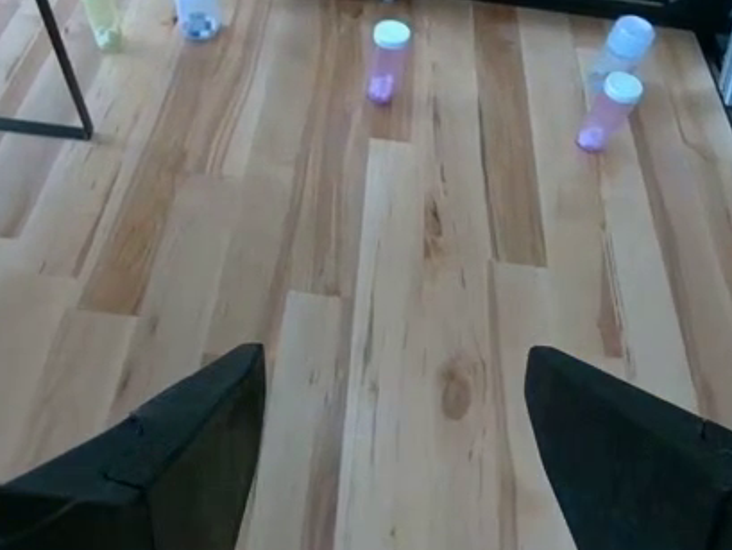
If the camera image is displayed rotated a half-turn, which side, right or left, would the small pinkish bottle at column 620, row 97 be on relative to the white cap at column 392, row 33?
left
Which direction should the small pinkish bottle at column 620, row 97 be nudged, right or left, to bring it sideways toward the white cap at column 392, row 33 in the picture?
left
